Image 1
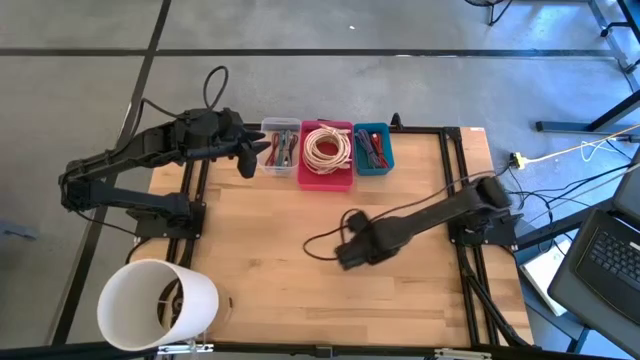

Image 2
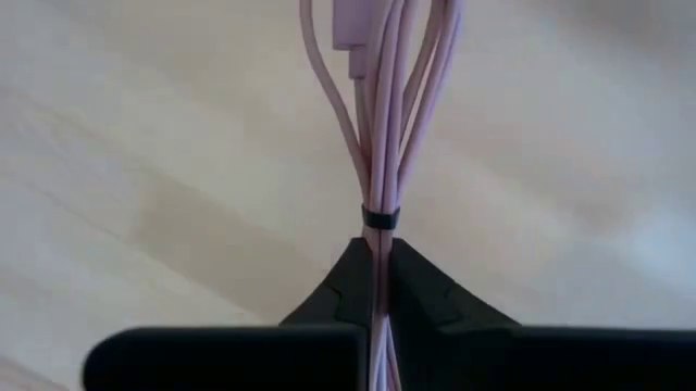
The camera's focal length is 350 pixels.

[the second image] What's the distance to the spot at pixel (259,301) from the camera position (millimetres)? 195 mm
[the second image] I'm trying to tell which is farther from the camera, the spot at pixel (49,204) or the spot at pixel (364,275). the spot at pixel (49,204)
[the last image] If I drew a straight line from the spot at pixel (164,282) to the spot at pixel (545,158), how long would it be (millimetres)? 219 mm
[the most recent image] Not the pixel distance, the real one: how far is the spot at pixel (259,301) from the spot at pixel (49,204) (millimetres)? 127 mm
